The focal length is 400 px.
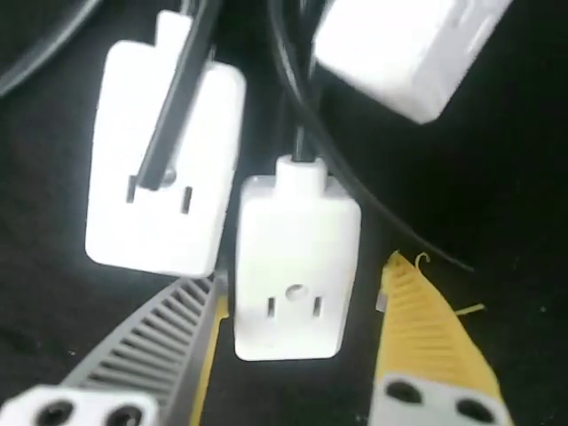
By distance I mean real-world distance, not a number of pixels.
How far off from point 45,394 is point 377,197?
0.087 meters

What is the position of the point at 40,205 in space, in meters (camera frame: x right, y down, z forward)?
(-0.064, -0.001, 0.111)

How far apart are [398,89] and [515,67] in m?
0.043

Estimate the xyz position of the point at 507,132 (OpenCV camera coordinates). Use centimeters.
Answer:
(5.9, -1.9, 10.3)

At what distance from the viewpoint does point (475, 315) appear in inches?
4.98

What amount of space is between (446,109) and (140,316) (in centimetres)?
9.0

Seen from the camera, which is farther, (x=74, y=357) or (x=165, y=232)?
(x=74, y=357)

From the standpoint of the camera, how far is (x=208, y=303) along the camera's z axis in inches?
3.93

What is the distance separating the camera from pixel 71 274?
12.0 centimetres

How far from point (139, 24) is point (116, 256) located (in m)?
0.053

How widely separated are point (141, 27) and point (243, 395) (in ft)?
0.383

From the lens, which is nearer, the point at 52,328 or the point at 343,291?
the point at 343,291

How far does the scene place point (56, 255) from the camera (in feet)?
0.384

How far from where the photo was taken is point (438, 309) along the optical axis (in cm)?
9.8

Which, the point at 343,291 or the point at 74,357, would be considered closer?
the point at 343,291

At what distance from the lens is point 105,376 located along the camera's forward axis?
0.079 meters

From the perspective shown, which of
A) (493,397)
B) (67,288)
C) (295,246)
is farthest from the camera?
(67,288)

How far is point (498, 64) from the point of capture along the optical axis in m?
0.097

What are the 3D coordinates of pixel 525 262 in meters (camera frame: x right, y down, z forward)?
(0.073, 0.016, 0.118)

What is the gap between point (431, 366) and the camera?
0.083 m

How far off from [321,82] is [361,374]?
0.316 feet

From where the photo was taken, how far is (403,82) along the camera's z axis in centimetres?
7.3

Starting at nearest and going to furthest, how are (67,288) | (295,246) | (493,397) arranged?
(493,397), (295,246), (67,288)
